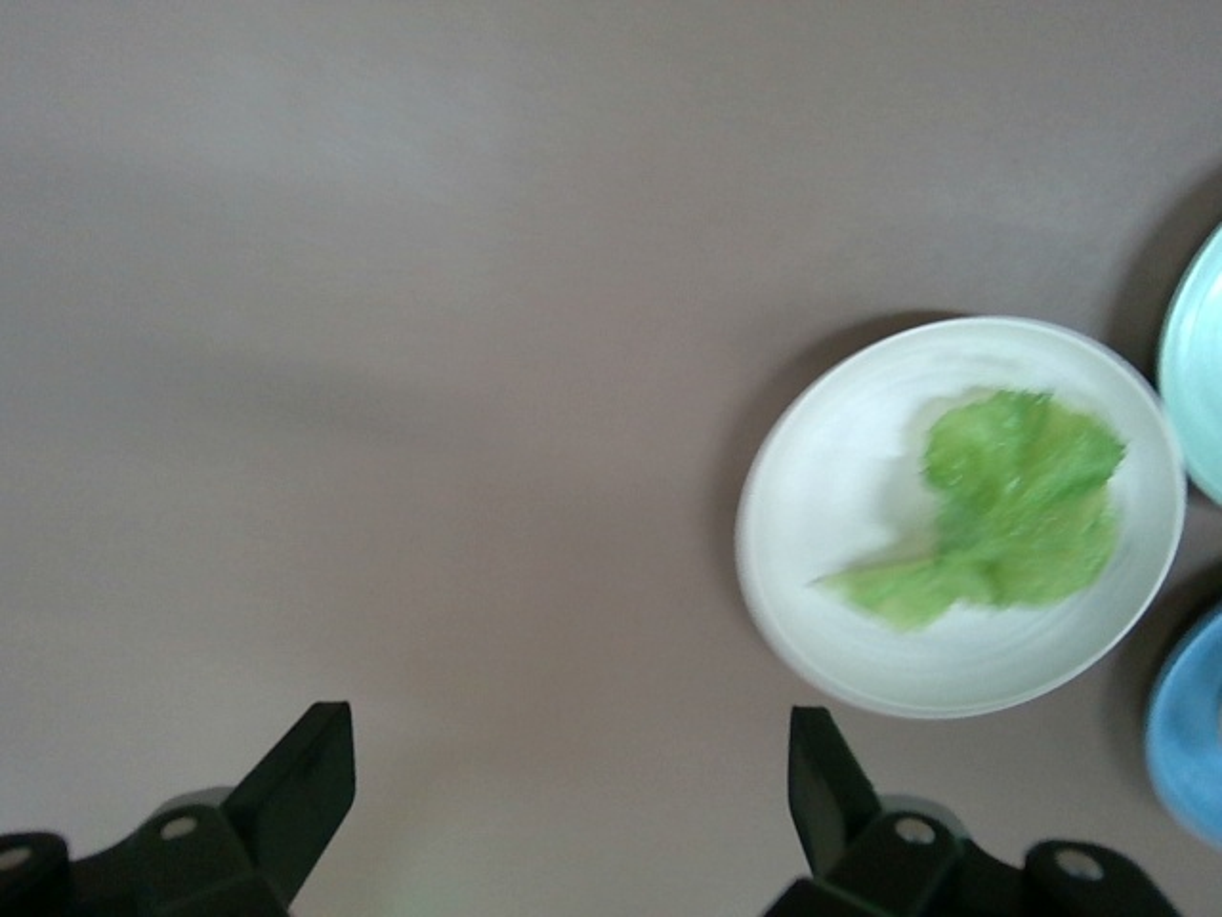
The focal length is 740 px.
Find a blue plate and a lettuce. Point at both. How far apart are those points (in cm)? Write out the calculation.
Blue plate: at (1180, 726), depth ≈ 43.1 cm
Lettuce: at (1020, 467), depth ≈ 38.9 cm
Gap in the image plane ≈ 19.3 cm
Depth gap = 43.1 − 38.9 = 4.2 cm
Total distance = √(gap in the image plane² + depth gap²) = √(19.3² + 4.2²) = 19.8 cm
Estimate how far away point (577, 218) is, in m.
0.38
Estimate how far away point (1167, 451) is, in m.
0.37
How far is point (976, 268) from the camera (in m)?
0.38
